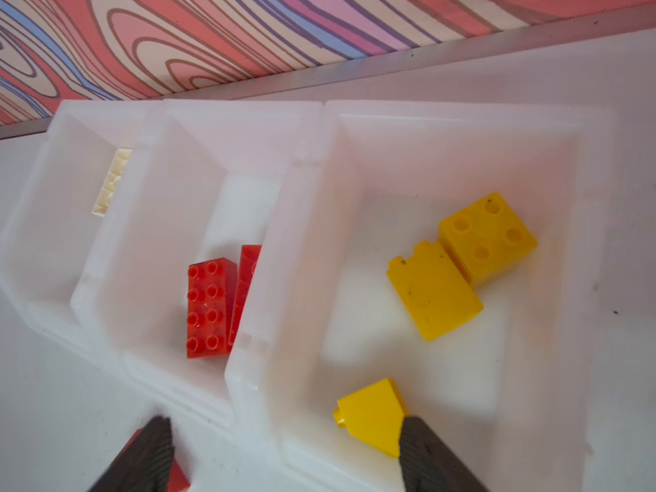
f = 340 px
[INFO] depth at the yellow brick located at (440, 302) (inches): 7
